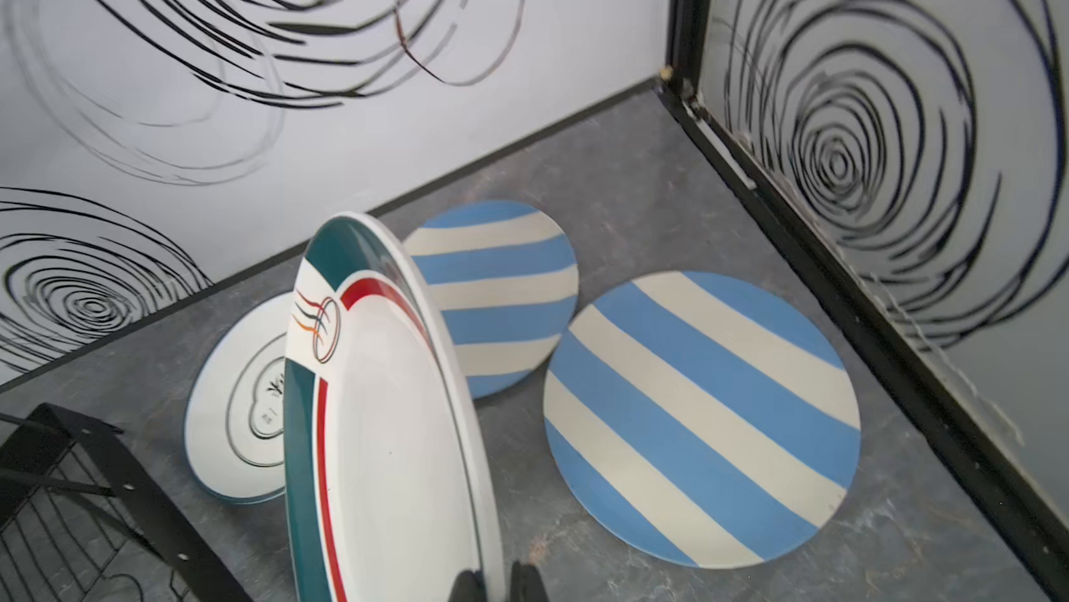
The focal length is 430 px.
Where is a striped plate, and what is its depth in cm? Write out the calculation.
Pixel: (701, 401)
Opposite edges: (638, 548), (766, 292)
Size in the image = √((766 - 638)² + (548 - 292)²) = 286 px
Real size ≈ 20.0 cm
Depth = focal length × real size / size in the image = 430 × 20.0 / 286 = 30.1 cm
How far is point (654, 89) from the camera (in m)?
0.468
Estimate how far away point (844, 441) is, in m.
0.270
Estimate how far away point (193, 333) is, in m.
0.501
